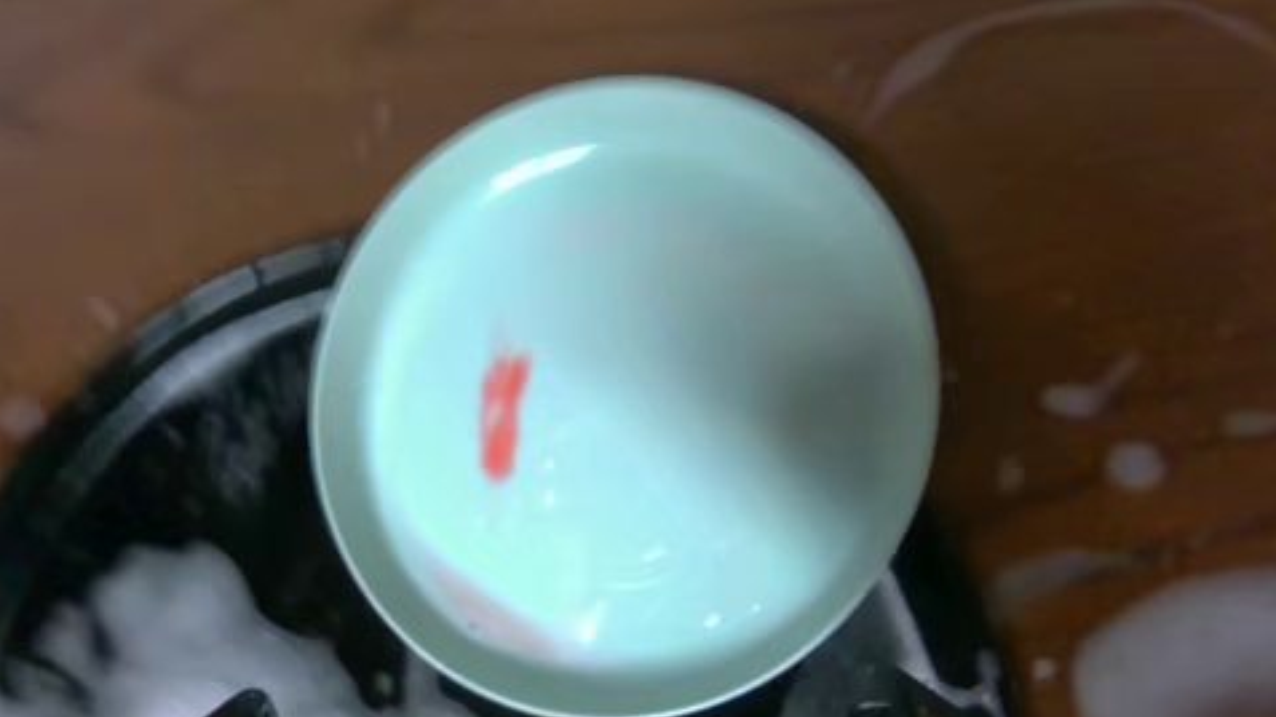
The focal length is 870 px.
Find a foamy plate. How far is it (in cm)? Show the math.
Position in the image: (627, 397)
Edge pixels: (314, 399), (937, 399)
Size in the image = 937 − 314 = 623 px
Real size ≈ 19.6 cm
Depth = focal length × real size / size in the image = 870 × 19.6 / 623 = 27.4 cm
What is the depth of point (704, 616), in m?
0.255
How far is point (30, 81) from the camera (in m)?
0.394
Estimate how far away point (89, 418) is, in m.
0.327
